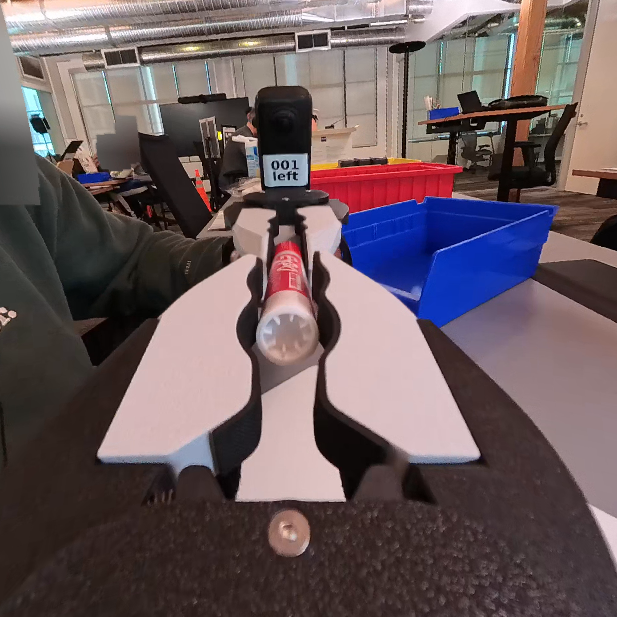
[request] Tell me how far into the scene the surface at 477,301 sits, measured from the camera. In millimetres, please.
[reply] 461 mm
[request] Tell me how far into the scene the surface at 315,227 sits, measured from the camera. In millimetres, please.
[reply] 222 mm
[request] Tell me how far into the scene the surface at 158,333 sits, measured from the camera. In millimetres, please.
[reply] 89 mm
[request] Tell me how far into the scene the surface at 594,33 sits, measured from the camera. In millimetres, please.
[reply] 4232 mm
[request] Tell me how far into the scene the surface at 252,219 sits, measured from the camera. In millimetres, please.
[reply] 242 mm
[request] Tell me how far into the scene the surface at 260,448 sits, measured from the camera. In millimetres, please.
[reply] 275 mm
